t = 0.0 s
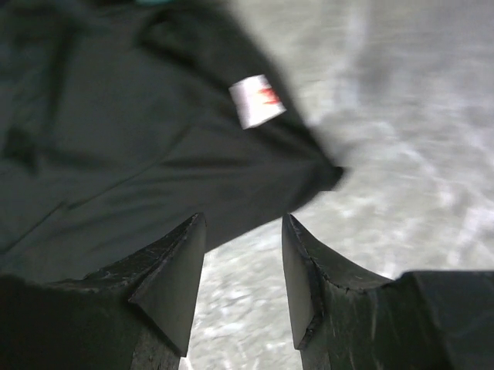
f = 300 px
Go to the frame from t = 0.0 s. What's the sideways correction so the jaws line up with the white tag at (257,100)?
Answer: 0.3 inches right
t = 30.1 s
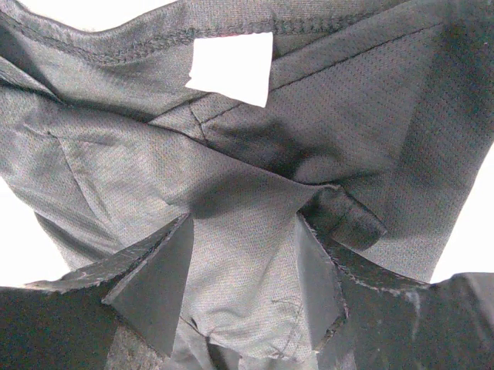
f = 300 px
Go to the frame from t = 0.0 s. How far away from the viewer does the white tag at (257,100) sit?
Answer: 8.5 inches
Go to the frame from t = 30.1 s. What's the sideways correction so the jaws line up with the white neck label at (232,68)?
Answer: 0.1 inches left
